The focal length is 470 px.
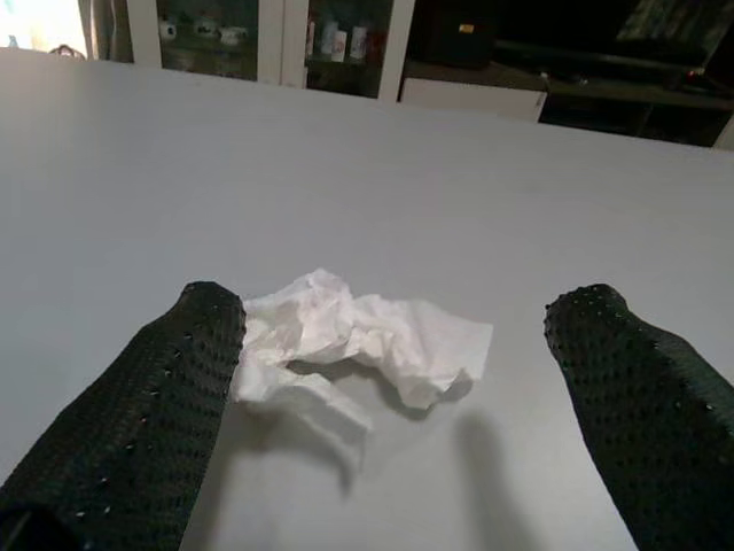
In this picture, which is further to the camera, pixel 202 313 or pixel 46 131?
pixel 46 131

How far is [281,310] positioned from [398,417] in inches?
1.98

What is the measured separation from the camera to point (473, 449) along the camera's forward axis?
0.143m

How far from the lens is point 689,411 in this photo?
6.4 centimetres

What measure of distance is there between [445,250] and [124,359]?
0.193 meters

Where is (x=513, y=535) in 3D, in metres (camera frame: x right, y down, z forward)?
(0.039, 0.071, 0.123)

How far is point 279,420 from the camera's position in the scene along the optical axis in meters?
0.138

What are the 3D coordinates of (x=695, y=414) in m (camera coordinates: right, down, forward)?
(0.044, 0.020, 0.063)

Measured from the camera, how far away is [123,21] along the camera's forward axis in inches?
44.31

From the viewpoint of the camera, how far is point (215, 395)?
8.2 cm

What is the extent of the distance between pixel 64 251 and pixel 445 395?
167mm

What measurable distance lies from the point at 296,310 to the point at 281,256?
0.069m

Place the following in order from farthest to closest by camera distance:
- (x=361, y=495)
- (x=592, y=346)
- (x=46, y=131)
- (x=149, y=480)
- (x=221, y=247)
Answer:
(x=46, y=131) → (x=221, y=247) → (x=361, y=495) → (x=592, y=346) → (x=149, y=480)

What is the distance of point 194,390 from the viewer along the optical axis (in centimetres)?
7.3

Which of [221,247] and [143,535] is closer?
[143,535]

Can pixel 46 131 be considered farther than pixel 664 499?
Yes

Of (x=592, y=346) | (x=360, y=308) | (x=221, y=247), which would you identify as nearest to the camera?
(x=592, y=346)

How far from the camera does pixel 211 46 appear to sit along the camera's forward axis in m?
1.074

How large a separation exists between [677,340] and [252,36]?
46.70 inches

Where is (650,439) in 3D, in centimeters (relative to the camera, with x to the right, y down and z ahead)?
(4.3, 2.6, 7.1)

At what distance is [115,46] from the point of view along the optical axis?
1171 millimetres

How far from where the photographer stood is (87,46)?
3.977 ft

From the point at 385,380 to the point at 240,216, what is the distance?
0.130m
